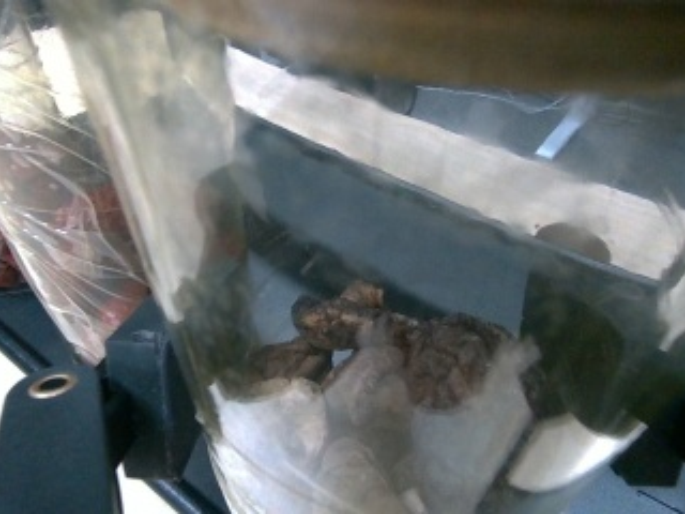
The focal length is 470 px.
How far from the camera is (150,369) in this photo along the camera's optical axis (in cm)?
6.8

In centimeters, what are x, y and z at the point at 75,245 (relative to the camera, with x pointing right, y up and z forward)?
(-7.1, 0.3, 12.3)

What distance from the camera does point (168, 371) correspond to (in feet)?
0.229

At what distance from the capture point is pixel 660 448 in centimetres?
7.3

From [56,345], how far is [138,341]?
150 millimetres

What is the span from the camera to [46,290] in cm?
13.7

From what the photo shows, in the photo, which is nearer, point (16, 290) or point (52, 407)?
point (52, 407)

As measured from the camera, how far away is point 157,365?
0.224 ft

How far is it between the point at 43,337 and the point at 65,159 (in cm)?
11.3

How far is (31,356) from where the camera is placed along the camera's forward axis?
0.182 meters

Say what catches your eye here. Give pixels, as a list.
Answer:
- jar (399, 322)

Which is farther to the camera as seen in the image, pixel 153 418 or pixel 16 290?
pixel 16 290

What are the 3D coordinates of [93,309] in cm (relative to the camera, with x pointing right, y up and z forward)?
(-7.6, -1.6, 14.1)

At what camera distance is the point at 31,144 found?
0.355ft

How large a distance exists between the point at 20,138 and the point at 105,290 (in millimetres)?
48

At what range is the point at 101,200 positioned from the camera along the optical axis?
0.322 ft
